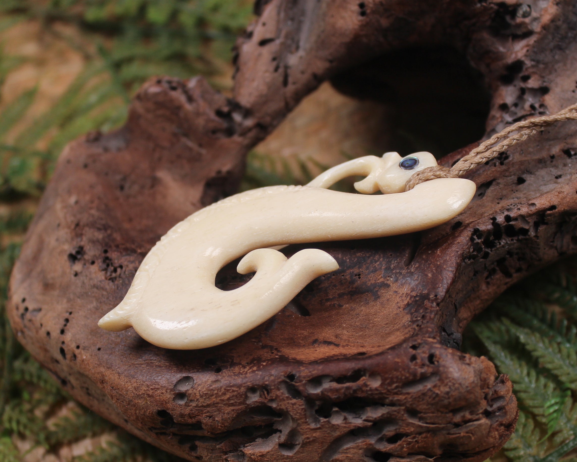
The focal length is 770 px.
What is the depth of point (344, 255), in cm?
13.2
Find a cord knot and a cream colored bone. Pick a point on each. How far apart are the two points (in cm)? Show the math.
Cord knot: at (429, 175), depth ≈ 12.6 cm
Cream colored bone: at (260, 227), depth ≈ 12.8 cm
Difference across the image ≈ 2.9 cm
Depth difference = 12.8 - 12.6 = 0.2 cm
Distance = √(difference across the image² + depth difference²) = √(2.9² + 0.2²) = 2.9 cm
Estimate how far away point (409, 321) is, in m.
0.12
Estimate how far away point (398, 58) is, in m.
0.17
